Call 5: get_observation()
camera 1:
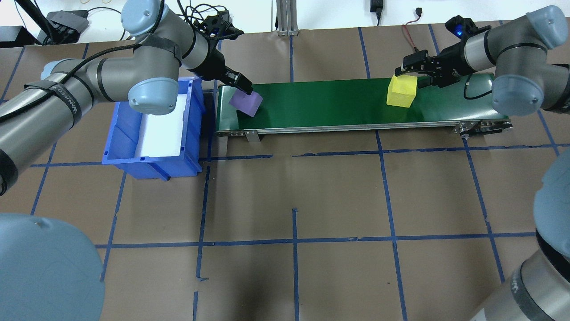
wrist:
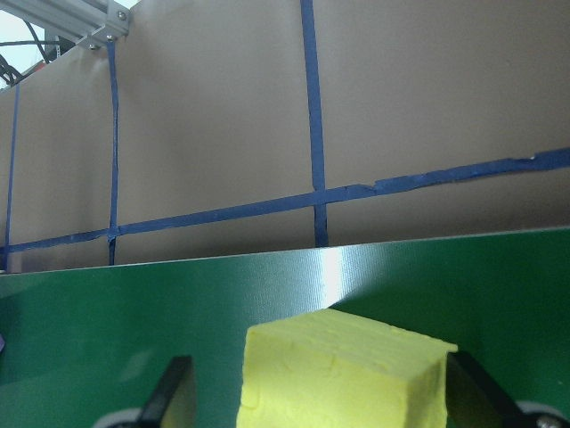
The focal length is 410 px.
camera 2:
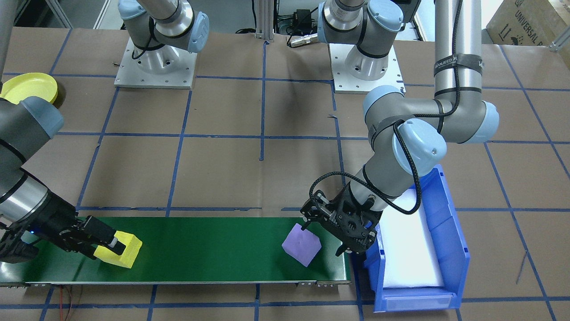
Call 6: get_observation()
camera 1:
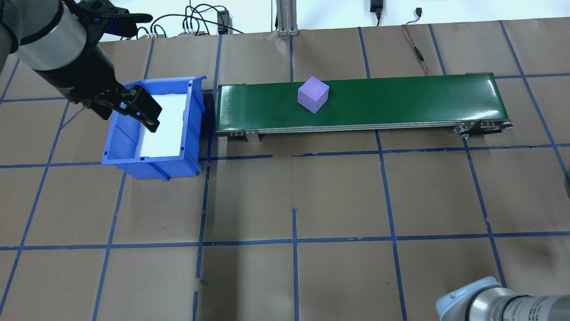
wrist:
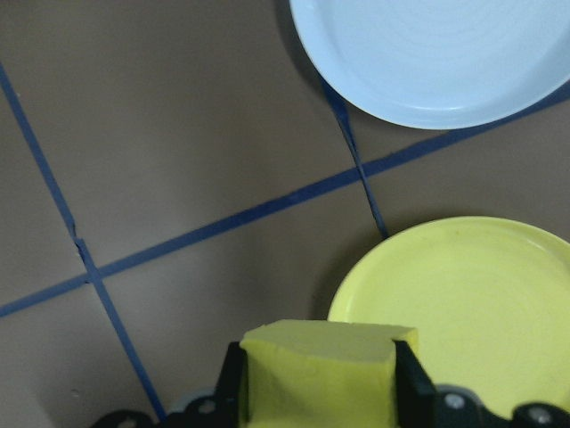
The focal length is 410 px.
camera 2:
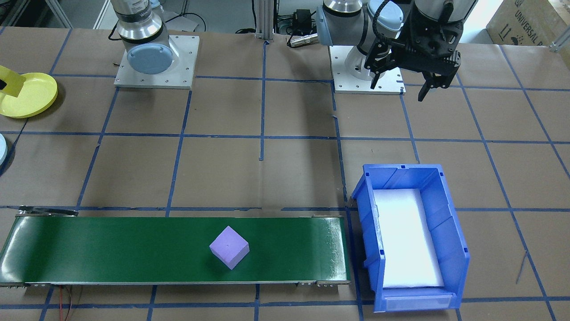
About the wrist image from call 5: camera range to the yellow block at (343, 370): 13.2 cm
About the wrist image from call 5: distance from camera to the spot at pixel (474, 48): 24.5 cm
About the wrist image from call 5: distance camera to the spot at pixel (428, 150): 25.4 cm
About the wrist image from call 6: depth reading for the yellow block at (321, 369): 13.7 cm
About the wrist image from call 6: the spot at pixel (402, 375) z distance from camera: 13.4 cm
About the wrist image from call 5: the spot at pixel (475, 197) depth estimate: 23.6 cm
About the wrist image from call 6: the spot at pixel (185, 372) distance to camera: 36.6 cm
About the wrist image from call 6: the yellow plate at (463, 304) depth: 29.9 cm
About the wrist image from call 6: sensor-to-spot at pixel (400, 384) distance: 13.5 cm
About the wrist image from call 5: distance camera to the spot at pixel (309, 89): 30.8 cm
